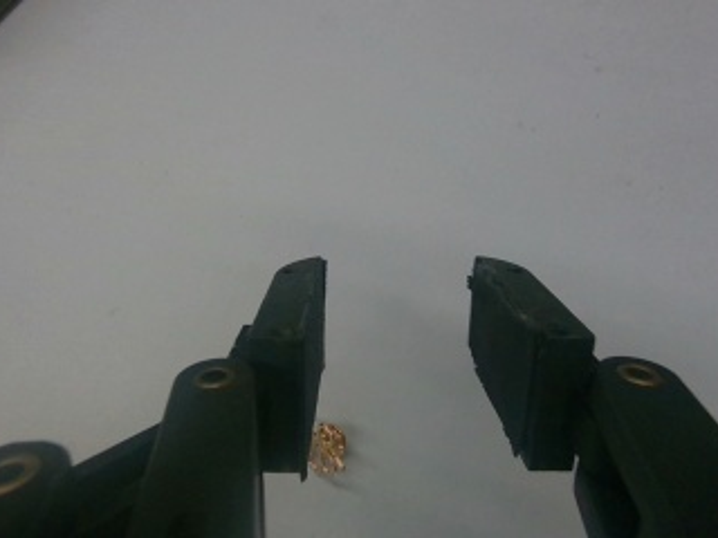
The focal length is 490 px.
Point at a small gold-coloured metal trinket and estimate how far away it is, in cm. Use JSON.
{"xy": [330, 447], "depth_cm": 15.7}
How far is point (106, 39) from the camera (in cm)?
28.6
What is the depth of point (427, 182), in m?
0.210
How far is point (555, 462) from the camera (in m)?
0.079
